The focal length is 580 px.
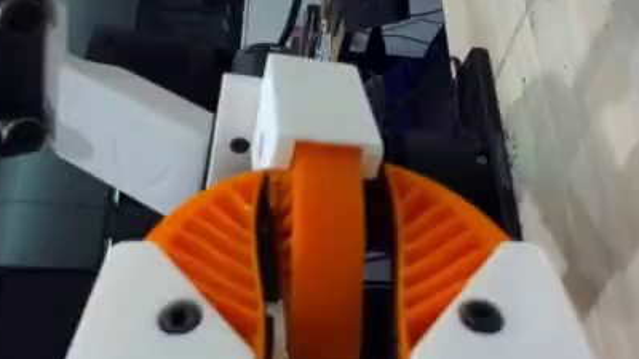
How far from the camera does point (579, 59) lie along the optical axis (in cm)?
32.8

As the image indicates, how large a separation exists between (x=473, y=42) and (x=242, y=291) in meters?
0.42

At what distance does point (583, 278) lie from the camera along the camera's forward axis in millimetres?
310

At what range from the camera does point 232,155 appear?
24.0 centimetres

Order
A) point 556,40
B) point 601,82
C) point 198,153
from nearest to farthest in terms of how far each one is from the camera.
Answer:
1. point 198,153
2. point 601,82
3. point 556,40

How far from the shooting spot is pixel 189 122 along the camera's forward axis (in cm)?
26.8

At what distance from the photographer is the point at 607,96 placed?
298mm

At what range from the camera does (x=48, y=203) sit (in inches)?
148.33

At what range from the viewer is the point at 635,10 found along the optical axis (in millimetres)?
282

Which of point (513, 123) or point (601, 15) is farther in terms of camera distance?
point (513, 123)

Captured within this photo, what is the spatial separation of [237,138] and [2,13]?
0.405 ft

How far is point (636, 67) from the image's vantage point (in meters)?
0.28

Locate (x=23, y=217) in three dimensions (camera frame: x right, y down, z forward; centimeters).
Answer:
(-189.2, 24.4, 372.3)

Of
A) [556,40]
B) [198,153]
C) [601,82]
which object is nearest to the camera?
[198,153]

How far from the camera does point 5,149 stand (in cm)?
29.2

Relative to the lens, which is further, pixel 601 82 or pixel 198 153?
pixel 601 82

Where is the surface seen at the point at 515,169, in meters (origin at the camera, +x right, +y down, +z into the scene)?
(0.133, -0.007, 0.399)

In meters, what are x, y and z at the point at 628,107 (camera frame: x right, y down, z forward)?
(0.149, -0.035, 0.282)

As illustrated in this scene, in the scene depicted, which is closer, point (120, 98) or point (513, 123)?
point (120, 98)

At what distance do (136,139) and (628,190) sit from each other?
0.23 meters

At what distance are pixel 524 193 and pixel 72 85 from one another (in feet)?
0.91

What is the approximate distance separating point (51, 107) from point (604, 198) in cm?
28.2
